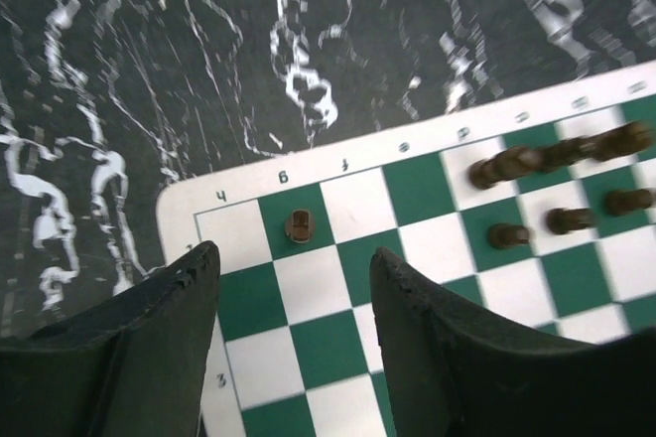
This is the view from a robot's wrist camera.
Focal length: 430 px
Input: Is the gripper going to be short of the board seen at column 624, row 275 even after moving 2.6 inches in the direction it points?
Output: no
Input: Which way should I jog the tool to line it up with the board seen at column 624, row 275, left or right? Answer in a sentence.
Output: Relative to my fingers, the board seen at column 624, row 275 is on my right.
